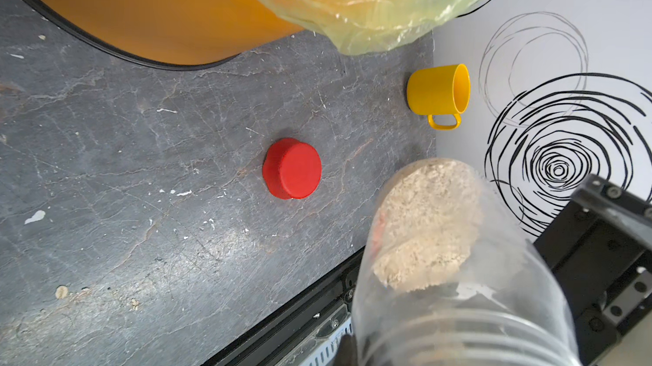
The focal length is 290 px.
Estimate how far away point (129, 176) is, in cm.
25.2
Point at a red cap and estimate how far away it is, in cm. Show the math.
Position in the image: (291, 170)
Edge pixels: (283, 198), (301, 142)
Size in the image = √((301 - 283)² + (198 - 142)²) = 59 px
True size ≈ 6.6 cm
Depth = focal length · true size / size in the image = 290 · 6.6 / 59 = 32.4 cm
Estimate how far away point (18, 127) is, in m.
0.203
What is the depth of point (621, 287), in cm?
17.7
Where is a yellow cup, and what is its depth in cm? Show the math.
Position in the image: (437, 87)
Edge pixels: (407, 102), (470, 95)
Size in the image = √((470 - 407)² + (102 - 95)²) = 63 px
True size ≈ 11.6 cm
Depth = focal length · true size / size in the image = 290 · 11.6 / 63 = 53.4 cm
